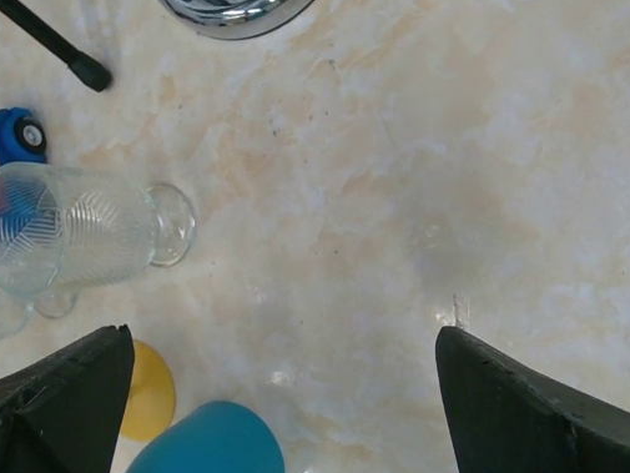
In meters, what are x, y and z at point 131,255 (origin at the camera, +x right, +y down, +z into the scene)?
(-0.102, 0.010, 0.294)

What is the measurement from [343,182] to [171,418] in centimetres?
20.6

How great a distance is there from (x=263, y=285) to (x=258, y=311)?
17 mm

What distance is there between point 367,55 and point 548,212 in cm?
12.8

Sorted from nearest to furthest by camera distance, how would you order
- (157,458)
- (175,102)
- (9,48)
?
(157,458) < (175,102) < (9,48)

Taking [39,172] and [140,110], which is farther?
[140,110]

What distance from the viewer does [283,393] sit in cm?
33.6

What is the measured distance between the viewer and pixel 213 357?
1.165 ft

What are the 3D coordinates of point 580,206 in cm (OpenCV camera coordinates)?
(12.9, -1.4, 26.7)

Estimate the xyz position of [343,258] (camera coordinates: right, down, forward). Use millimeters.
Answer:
(16, 13, 316)

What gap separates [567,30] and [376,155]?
0.359 ft

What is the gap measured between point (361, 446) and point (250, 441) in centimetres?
6.7

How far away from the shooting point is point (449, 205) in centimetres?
29.1

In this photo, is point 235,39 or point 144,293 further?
point 144,293

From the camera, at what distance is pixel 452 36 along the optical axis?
28.7 cm

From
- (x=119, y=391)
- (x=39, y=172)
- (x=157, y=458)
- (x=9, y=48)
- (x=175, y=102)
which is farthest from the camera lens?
(x=9, y=48)

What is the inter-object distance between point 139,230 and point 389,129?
15.0 cm

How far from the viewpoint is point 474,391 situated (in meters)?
0.117

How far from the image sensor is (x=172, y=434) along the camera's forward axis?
0.313m

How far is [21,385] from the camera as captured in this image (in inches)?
3.67

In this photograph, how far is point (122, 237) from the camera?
28.3 cm

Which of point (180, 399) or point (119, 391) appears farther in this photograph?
point (180, 399)

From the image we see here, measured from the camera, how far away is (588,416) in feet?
0.282
